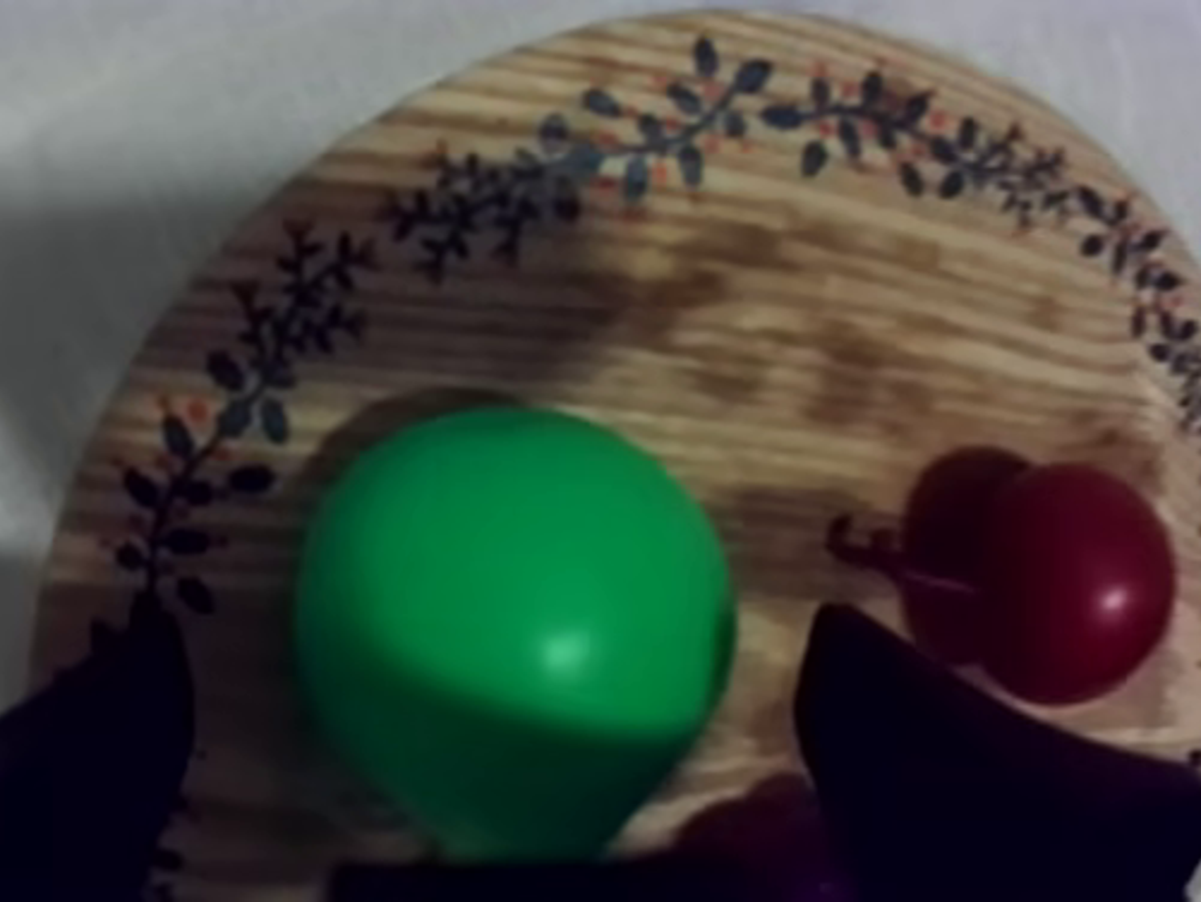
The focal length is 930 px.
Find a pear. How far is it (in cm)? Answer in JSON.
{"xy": [509, 588], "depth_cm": 11.8}
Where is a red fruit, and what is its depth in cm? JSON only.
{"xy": [1060, 576], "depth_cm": 14.6}
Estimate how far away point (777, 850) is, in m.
0.180
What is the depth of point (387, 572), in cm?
12.3
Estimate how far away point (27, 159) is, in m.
0.162
